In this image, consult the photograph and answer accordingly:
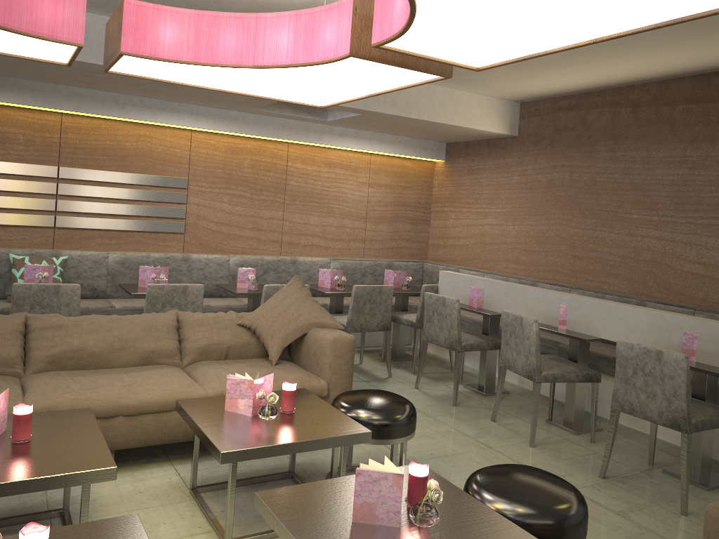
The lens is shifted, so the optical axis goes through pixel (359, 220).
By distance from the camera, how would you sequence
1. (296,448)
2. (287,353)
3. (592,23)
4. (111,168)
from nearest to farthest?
(592,23)
(296,448)
(287,353)
(111,168)

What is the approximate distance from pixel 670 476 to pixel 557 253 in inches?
92.1

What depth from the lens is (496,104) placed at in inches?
229

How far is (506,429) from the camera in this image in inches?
158

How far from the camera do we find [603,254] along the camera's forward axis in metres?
5.08

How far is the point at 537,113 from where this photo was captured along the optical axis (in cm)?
578

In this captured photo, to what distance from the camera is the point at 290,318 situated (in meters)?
3.70

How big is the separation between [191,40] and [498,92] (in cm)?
363

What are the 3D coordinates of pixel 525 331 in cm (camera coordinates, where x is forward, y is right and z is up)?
(384, 103, -69)

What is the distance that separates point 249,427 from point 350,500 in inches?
28.3

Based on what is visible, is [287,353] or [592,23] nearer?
[592,23]

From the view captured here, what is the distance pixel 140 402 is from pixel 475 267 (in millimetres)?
4125

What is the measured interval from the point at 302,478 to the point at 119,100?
3.55 m

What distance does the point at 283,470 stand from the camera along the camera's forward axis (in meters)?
3.14

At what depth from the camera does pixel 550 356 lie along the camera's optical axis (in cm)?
417

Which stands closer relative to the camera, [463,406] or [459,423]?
[459,423]

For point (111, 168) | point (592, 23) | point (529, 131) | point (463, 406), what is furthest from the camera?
point (529, 131)

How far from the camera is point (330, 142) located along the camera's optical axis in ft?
20.3

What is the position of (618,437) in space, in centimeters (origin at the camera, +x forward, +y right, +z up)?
(401, 168, -140)

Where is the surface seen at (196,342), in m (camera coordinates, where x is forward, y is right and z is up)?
(3.58, -0.94, -0.70)

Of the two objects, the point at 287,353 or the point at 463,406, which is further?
the point at 463,406

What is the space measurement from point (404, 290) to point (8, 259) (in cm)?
327

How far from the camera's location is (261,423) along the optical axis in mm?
2620
